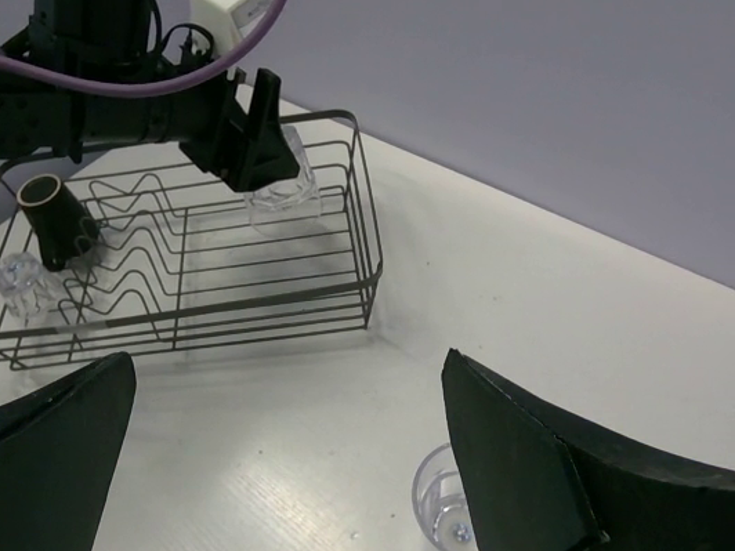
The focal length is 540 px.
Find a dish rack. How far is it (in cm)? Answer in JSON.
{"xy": [185, 276], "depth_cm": 62.1}
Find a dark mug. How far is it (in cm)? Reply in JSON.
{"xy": [65, 228], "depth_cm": 60.1}
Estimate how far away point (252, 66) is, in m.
0.830
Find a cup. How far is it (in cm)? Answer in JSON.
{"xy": [437, 490], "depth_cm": 44.6}
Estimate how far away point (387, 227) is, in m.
0.637
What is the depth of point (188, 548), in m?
0.441
